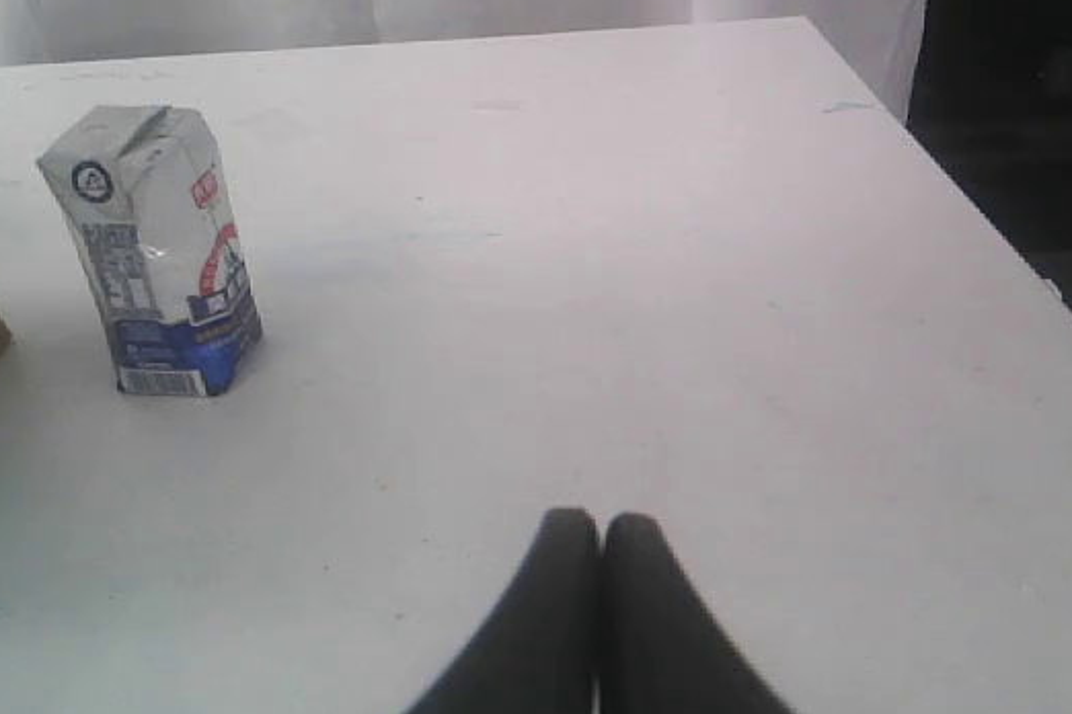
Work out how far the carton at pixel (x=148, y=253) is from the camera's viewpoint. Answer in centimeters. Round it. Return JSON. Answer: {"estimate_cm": 36}
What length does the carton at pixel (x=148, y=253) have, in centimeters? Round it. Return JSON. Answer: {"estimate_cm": 11}
